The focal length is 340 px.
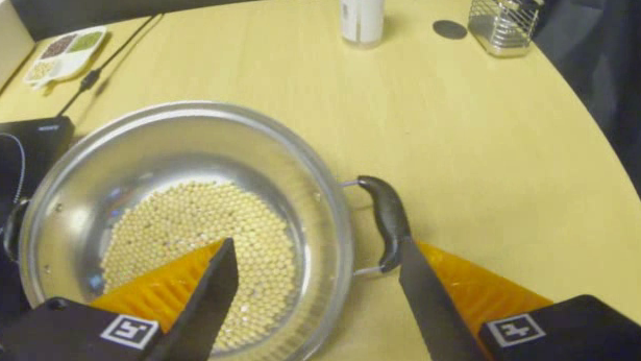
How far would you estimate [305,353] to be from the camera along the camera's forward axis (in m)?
0.182

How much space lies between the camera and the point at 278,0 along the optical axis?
1.694 feet

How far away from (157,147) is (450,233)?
0.940 feet

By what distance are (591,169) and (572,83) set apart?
57.2 cm

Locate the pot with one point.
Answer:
(185, 227)

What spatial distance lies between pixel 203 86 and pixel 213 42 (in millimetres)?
113

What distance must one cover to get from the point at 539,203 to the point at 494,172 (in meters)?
0.063

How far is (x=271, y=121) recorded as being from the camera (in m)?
0.263

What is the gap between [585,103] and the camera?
0.698 meters

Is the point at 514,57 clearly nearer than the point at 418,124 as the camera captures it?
No

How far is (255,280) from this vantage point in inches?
10.63

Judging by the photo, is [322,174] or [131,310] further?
[322,174]

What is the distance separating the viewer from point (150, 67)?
43.5cm

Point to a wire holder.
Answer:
(503, 18)

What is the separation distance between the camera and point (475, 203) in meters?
0.301

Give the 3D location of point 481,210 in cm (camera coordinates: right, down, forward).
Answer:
(15.3, 3.9, 29.8)

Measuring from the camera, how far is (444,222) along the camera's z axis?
29.5 centimetres

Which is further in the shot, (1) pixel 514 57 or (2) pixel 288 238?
(1) pixel 514 57

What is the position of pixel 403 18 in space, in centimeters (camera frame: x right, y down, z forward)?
(13.7, -29.0, 46.7)
